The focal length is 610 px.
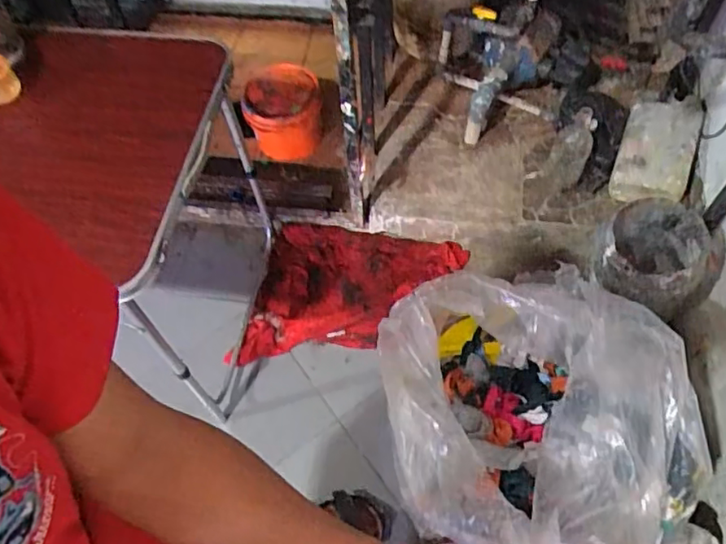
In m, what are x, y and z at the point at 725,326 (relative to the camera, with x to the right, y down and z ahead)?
(0.801, 0.120, 1.339)

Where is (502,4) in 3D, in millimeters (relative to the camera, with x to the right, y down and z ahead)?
(399, -764, 1733)

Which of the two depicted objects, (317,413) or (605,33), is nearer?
(317,413)

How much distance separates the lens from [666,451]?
3.286ft

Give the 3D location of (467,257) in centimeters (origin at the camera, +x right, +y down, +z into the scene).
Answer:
(30.5, -4.2, 176.8)

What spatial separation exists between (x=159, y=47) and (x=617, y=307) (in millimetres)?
1008

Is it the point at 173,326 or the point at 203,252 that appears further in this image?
the point at 203,252

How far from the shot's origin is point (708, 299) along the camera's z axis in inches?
55.81

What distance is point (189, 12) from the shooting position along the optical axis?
2.08 m

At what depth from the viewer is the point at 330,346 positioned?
5.245 feet

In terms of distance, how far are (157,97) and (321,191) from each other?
2.213 ft

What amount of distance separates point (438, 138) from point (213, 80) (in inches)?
33.09

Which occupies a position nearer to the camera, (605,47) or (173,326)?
(173,326)

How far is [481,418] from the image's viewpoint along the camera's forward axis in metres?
1.15

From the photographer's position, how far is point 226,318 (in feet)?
5.42

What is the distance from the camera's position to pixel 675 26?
3.496 ft

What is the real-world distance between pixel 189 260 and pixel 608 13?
133.1cm

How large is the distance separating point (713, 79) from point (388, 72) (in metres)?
0.93

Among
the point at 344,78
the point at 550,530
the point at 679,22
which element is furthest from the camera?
the point at 344,78

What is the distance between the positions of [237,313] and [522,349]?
798 millimetres

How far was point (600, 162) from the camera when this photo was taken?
163.0cm

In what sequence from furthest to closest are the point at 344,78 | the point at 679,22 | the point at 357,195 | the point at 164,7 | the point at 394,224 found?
the point at 164,7, the point at 394,224, the point at 357,195, the point at 344,78, the point at 679,22

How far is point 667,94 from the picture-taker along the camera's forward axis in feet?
5.49
